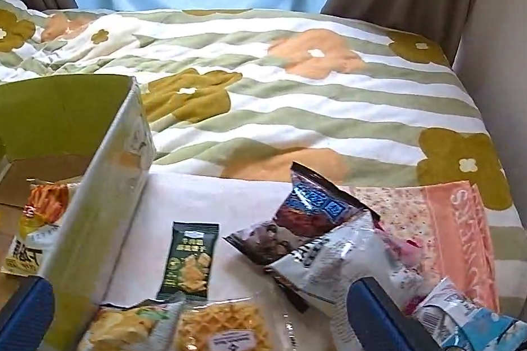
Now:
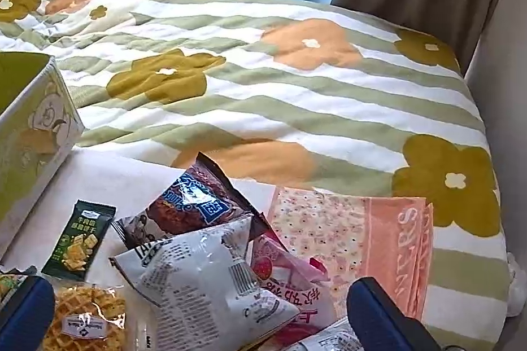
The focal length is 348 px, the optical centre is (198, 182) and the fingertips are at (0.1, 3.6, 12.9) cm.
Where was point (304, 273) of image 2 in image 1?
[409, 252]
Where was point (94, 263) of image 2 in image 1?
[211, 281]
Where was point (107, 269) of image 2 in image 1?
[228, 283]
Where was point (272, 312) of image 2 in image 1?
[414, 282]
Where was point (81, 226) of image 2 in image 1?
[187, 246]
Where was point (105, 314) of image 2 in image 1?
[248, 325]
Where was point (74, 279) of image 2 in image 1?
[197, 299]
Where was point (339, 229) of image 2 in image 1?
[411, 216]
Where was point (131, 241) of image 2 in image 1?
[254, 252]
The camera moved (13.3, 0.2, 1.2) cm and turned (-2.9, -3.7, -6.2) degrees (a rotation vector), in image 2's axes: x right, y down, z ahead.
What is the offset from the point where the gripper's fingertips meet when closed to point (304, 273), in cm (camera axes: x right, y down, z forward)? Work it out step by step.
In image 1: (409, 252)
Lens distortion: too large to triangulate
Depth ≈ 27.5 cm
Right of the camera ≈ 8.9 cm
Down from the camera ≈ 7.6 cm
From the fingertips = (right, down, depth) − fingertips = (8.9, 7.6, 27.5) − (0.1, 3.6, 12.9) = (8.8, 4.0, 14.6) cm
Between the fingers? no
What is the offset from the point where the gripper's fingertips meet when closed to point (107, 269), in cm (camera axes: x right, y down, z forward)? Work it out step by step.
In image 1: (228, 283)
Lens distortion: small
With the camera's turn undone = (228, 283) rotated by (2.9, 3.7, 6.2) degrees = (240, 269)
Parallax in x = 240 − 107 = 133 px
Pixels from centre = 240 − 198 = 42 px
Depth = (focal length × move right − pixels from centre × move ahead) / parallax = (348 × 13.3 − 42 × 1.2) / 133 = (4628.4 − 50.4) / 133 = 4578 / 133 = 34.4 cm
Right of the camera ≈ -9.5 cm
Down from the camera ≈ 9.0 cm
From the fingertips = (right, down, depth) − fingertips = (-9.5, 9.0, 34.4) − (0.1, 3.6, 12.9) = (-9.6, 5.4, 21.5) cm
Between the fingers? no
